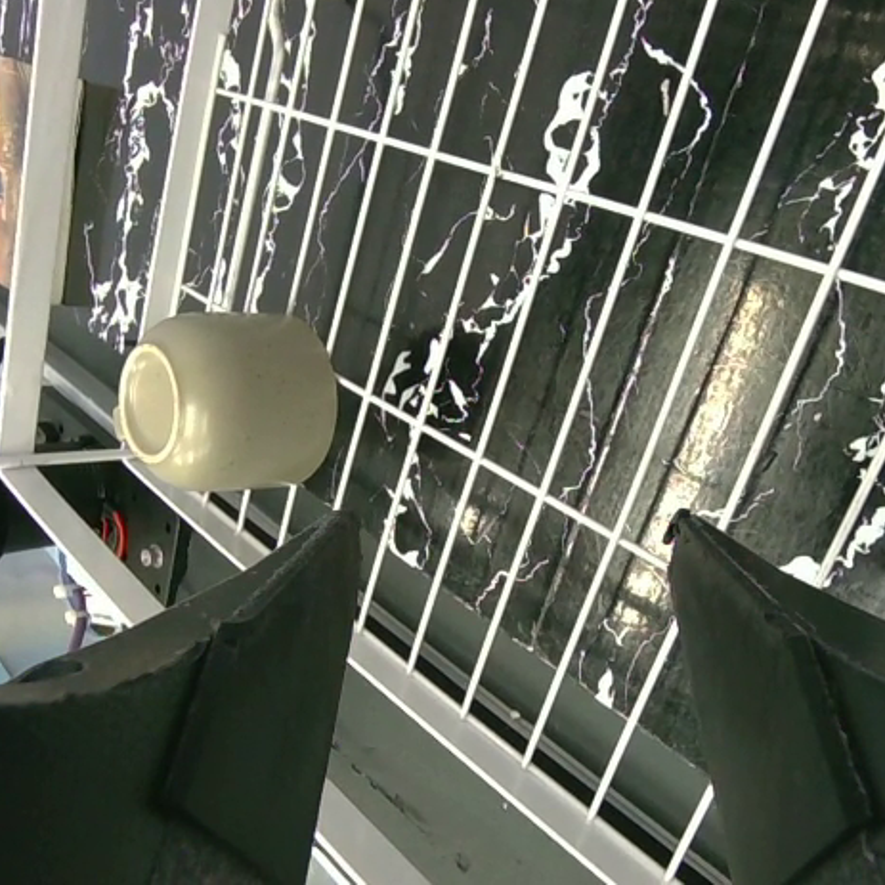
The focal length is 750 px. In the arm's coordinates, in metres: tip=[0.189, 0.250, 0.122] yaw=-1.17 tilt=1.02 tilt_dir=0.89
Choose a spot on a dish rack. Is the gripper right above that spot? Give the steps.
Dish rack: at (576, 822)
Where the gripper would land: (724, 489)
Offset right in the picture ≈ -0.026 m
Offset up in the picture ≈ -0.095 m
Picture right, in the arm's axes = (cos(yaw), sin(yaw)) = (cos(-1.17), sin(-1.17)) = (0.390, -0.921)
Picture up, in the arm's axes = (-sin(yaw), cos(yaw)) = (0.921, 0.390)
Move = offset right × picture right + offset up × picture up = -0.026 × (0.390, -0.921) + (-0.095) × (0.921, 0.390) = (-0.098, -0.013) m
New position = tip + move = (0.189, 0.250) + (-0.098, -0.013) = (0.091, 0.237) m
Distance to move = √((-0.098)² + (-0.013)²) = 0.099 m
Lined up (within 0.02 m)? 0.099 ≥ 0.02, so no
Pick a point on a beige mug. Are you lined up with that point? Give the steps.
Beige mug: at (228, 396)
Where the gripper would land: (724, 489)
Offset right in the picture ≈ -0.127 m
Offset up in the picture ≈ 0.030 m
Picture right, in the arm's axes = (cos(yaw), sin(yaw)) = (cos(-1.17), sin(-1.17)) = (0.390, -0.921)
Picture up, in the arm's axes = (-sin(yaw), cos(yaw)) = (0.921, 0.390)
Move = offset right × picture right + offset up × picture up = -0.127 × (0.390, -0.921) + 0.030 × (0.921, 0.390) = (-0.022, 0.129) m
New position = tip + move = (0.189, 0.250) + (-0.022, 0.129) = (0.167, 0.379) m
Distance to move = √((-0.022)² + 0.129²) = 0.131 m
Lined up (within 0.02 m)? 0.131 ≥ 0.02, so no
